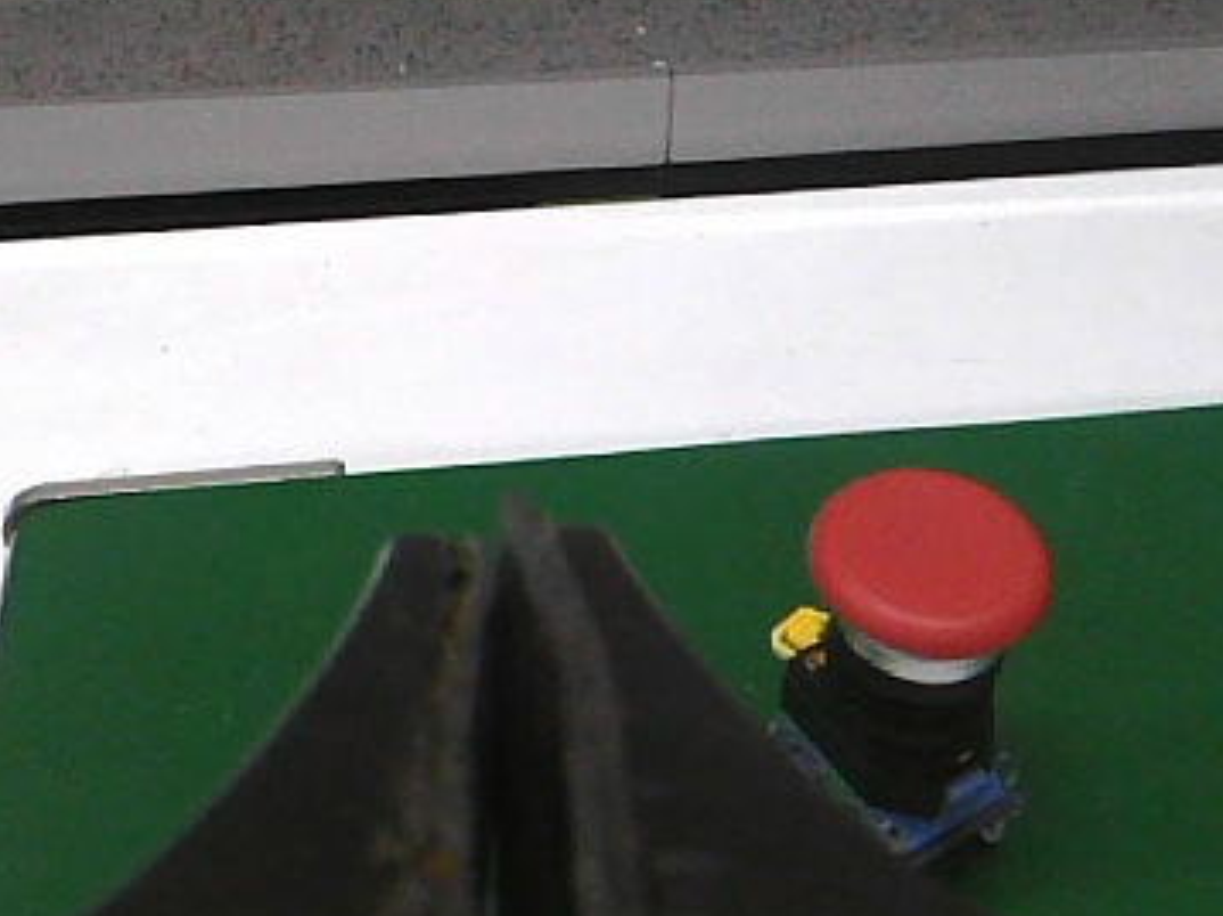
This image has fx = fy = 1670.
Input: Would you mind estimating how wide the red button at <930, 562> is?
Output: Something like 3.9cm.
Input: How far does the red button at <930, 562> lie from the point of view of this shot?
Output: I'd estimate 28.2cm.
